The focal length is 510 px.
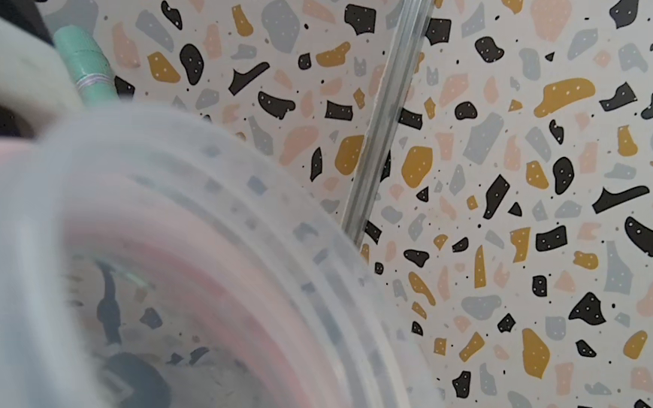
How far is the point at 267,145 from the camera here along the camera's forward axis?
75.3cm

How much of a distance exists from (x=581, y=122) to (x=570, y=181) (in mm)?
67

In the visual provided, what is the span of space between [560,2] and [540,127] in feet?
0.466

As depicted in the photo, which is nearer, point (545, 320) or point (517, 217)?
point (545, 320)

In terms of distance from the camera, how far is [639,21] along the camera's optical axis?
22.76 inches

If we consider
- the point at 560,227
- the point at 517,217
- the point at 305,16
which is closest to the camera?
the point at 560,227

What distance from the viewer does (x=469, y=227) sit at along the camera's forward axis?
72.8 cm

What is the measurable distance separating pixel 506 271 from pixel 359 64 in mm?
363

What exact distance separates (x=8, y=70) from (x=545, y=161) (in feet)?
2.139

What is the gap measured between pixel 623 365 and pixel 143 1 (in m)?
0.669

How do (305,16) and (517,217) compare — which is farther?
(305,16)

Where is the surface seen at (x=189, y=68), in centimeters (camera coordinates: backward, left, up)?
(-65.9, 16.1, 14.6)

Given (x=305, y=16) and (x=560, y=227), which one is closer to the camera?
(x=560, y=227)

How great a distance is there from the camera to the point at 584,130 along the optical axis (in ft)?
2.015

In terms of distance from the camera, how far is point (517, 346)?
65.8 centimetres

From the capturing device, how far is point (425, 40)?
812mm

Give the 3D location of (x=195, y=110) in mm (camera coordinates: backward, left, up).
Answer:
(-677, 160, 104)

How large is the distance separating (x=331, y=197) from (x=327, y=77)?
0.178 m

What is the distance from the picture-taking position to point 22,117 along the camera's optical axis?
9.2 cm

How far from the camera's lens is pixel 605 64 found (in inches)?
23.70

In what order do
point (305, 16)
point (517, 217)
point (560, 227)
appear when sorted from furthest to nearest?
1. point (305, 16)
2. point (517, 217)
3. point (560, 227)

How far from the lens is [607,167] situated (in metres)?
0.589

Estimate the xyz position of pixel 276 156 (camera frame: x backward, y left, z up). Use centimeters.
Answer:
(-76.7, 6.9, 5.9)
